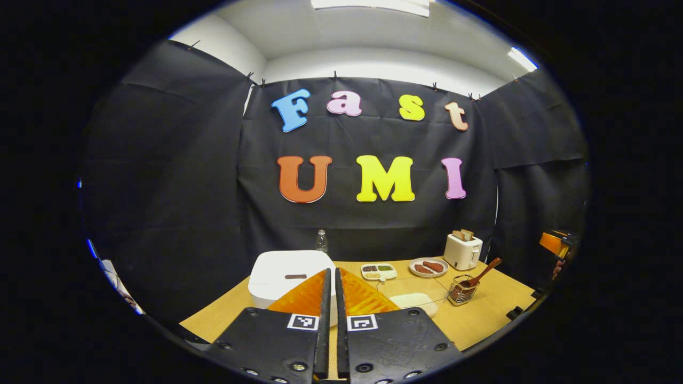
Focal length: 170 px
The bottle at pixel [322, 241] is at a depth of 712 mm.
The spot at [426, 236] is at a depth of 883 mm.
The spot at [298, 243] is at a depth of 899 mm.
